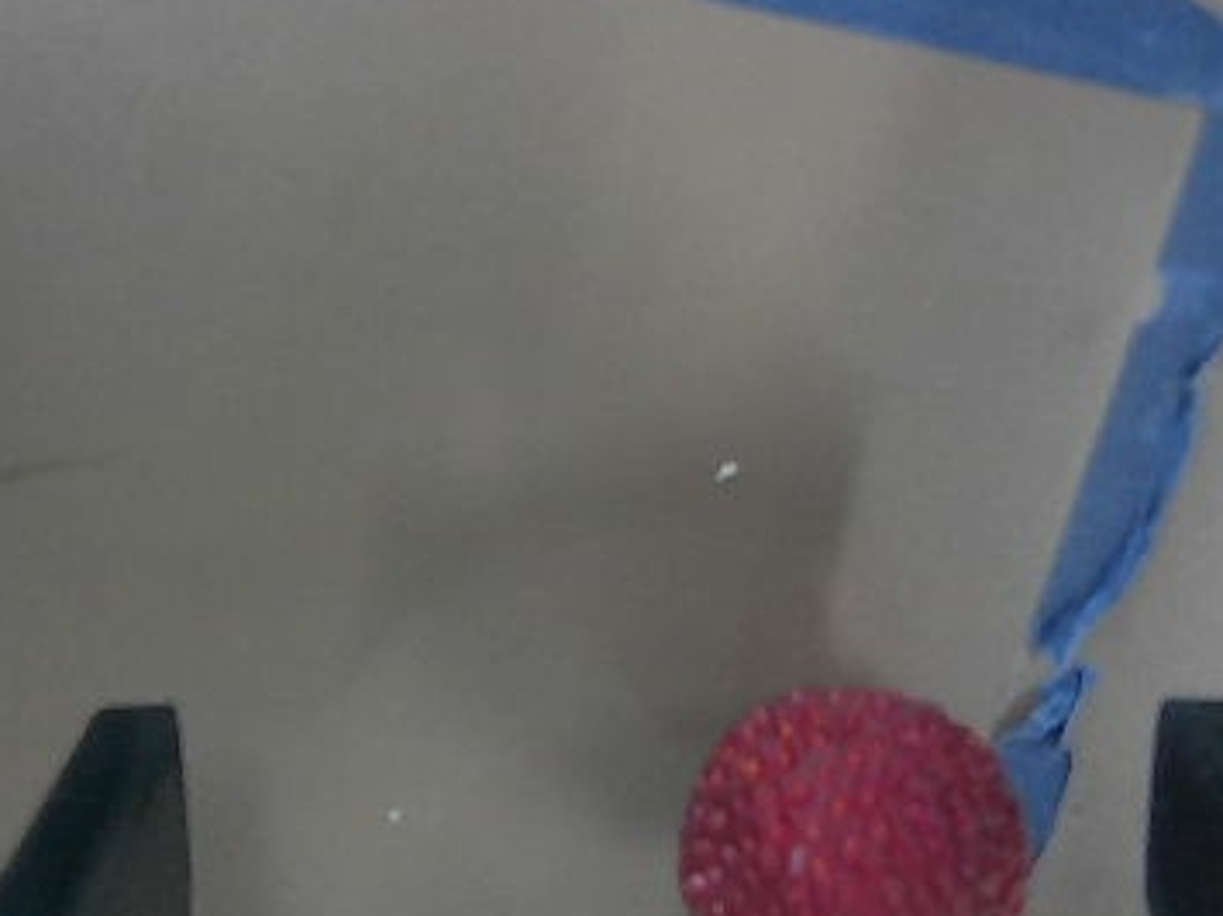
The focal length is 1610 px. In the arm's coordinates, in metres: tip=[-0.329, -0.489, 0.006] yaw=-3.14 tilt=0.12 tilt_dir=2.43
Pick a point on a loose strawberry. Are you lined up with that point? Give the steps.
Loose strawberry: at (859, 859)
Where the gripper would land: (660, 747)
Gap right in the image ≈ 0.015 m
Gap up in the image ≈ -0.002 m
Image right, in the arm's axes = (cos(yaw), sin(yaw)) = (cos(-3.14), sin(-3.14)) = (-1.000, -0.002)
Image up, in the arm's axes = (-sin(yaw), cos(yaw)) = (0.002, -1.000)
Move = gap right × image right + gap up × image up = 0.015 × (-1.000, -0.002) + (-0.002) × (0.002, -1.000) = (-0.015, 0.002) m
New position = tip + move = (-0.329, -0.489) + (-0.015, 0.002) = (-0.344, -0.487) m
Length of the move = √((-0.015)² + 0.002²) = 0.015 m
Lined up (within 0.02 m)? 0.015 < 0.02, so yes
